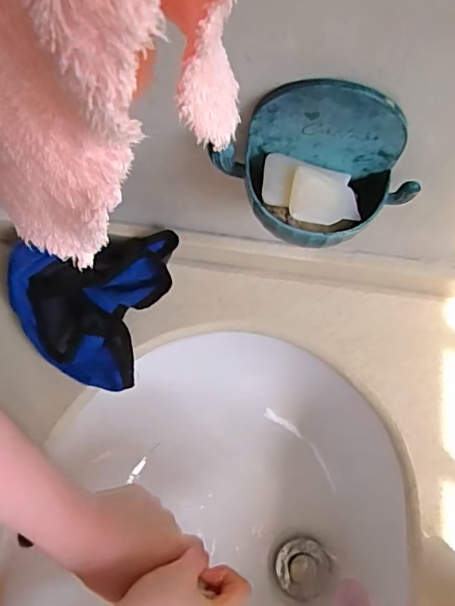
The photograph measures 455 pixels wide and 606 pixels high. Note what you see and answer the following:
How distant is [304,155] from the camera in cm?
33.4

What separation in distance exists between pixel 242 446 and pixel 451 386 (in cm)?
24.1

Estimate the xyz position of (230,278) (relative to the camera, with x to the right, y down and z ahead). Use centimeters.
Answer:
(0.3, -2.3, 51.1)

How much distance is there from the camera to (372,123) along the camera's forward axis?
29.5cm

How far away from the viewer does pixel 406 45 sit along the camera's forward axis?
25.0 cm

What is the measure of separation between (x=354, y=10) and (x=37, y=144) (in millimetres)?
184

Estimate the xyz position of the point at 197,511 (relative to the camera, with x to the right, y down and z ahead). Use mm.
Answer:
(-33, 225, 576)

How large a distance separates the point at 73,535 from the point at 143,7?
16.44 inches

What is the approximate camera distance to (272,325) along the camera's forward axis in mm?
497

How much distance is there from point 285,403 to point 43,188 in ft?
1.695

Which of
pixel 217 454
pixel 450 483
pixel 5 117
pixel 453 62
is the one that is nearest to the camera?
pixel 5 117

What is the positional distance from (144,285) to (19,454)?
6.58 inches

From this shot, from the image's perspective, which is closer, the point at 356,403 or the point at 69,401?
the point at 69,401

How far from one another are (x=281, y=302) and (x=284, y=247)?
5.6 cm

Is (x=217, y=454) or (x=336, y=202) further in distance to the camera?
(x=217, y=454)

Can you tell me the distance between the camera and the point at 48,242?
0.539 feet

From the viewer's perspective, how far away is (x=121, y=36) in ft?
0.221

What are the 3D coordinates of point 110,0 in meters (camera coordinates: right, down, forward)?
(-0.014, -0.036, 0.063)

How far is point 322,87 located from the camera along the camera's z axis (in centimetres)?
27.5

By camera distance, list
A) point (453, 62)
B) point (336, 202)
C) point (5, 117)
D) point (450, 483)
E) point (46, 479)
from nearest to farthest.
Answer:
point (5, 117) → point (453, 62) → point (336, 202) → point (46, 479) → point (450, 483)

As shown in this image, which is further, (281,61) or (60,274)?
(60,274)

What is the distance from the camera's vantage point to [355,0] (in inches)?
9.09

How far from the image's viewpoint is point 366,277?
495 millimetres
